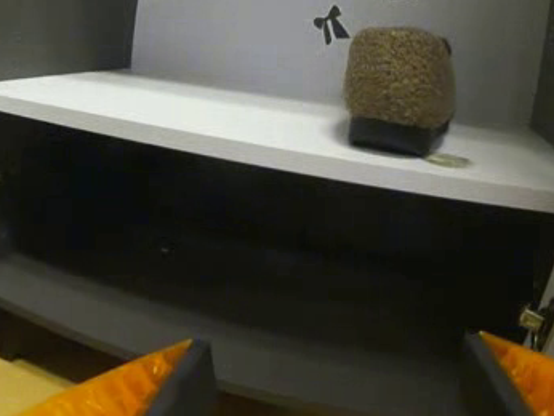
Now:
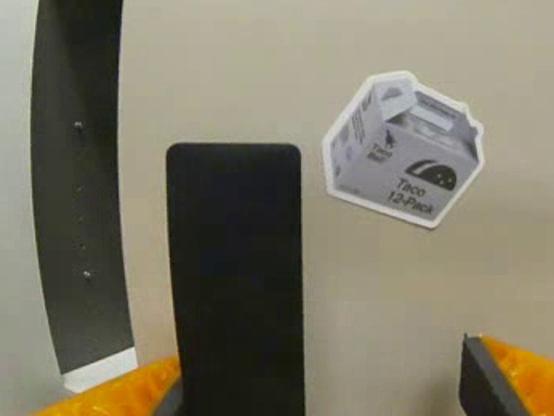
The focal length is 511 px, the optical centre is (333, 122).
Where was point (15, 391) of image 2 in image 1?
out of view
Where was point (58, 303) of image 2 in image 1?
out of view
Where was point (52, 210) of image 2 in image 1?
out of view
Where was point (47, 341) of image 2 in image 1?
out of view
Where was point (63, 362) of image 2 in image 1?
out of view
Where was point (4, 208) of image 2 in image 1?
out of view
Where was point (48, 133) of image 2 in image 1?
out of view
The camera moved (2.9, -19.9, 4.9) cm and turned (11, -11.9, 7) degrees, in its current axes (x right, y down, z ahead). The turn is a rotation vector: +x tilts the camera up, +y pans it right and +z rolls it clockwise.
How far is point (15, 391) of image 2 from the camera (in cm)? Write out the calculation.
Match in image 1: out of view, so can't triangulate
Depth ≈ 31.1 cm
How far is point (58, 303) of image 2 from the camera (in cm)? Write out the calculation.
Match in image 1: out of view, so can't triangulate
Depth ≈ 38.6 cm
